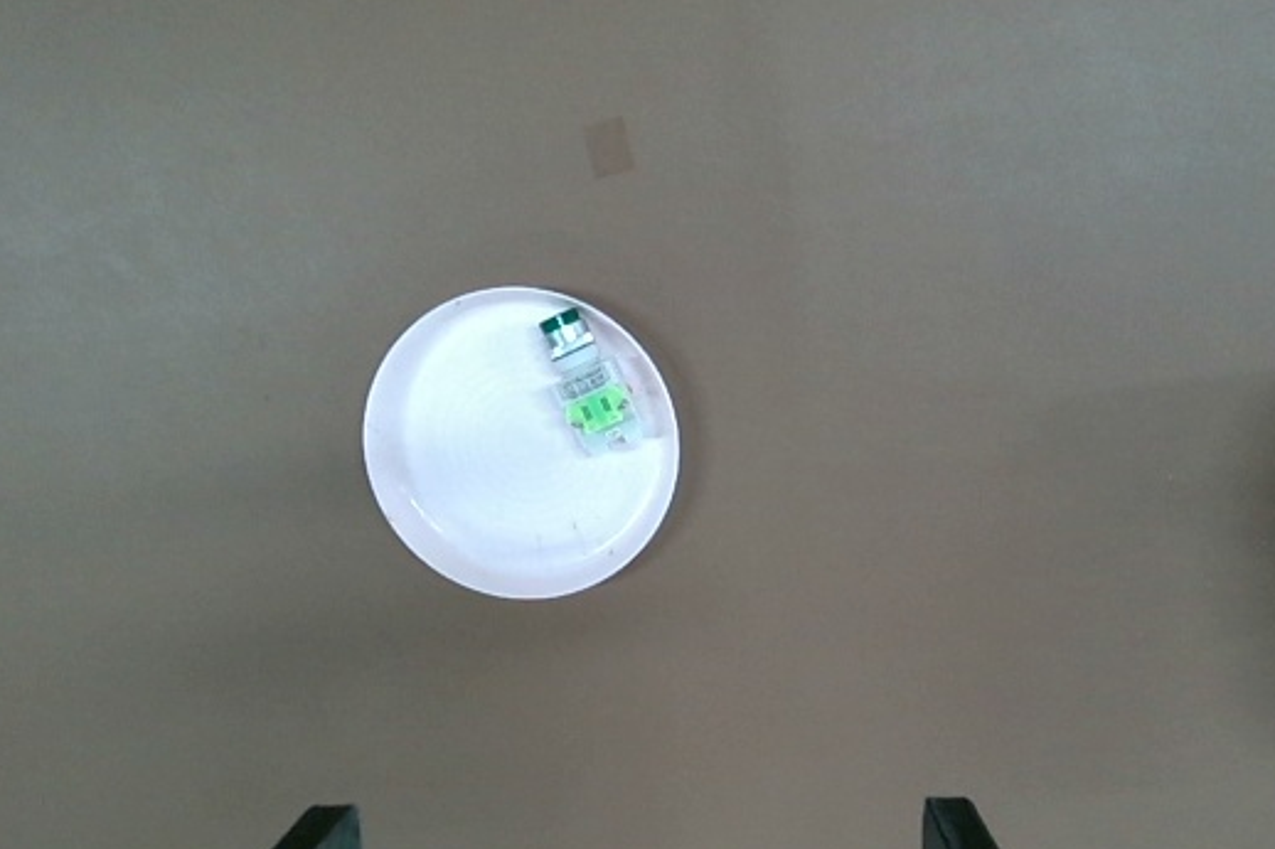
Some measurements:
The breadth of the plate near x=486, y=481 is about 185 millimetres.
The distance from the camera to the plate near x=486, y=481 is 575 millimetres.
